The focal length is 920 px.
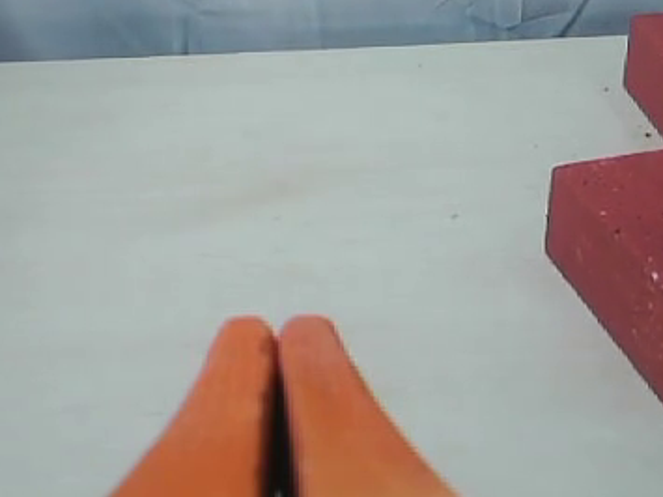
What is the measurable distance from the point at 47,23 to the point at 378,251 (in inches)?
15.74

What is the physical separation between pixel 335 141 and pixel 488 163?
0.096 metres

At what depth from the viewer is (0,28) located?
729 millimetres

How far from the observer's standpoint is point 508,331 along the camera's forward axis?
429mm

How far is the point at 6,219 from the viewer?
0.510 m

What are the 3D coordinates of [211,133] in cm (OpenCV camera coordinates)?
(-7.8, -7.4, 59.0)

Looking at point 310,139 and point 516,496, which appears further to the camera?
point 310,139

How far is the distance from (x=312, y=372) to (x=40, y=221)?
1.440ft

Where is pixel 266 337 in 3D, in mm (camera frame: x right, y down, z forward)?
(-8, 10, 111)

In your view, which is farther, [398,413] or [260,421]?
[398,413]

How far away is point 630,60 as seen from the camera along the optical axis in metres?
0.610

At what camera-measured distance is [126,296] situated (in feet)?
1.487

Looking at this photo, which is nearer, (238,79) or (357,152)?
(357,152)

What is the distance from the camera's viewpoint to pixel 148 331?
0.431 meters

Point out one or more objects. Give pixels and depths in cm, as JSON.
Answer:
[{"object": "table", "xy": [47, 208], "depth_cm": 51.9}]

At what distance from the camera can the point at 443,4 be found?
73.7 cm

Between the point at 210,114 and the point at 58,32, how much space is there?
204 millimetres

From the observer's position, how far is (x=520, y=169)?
54.8 centimetres
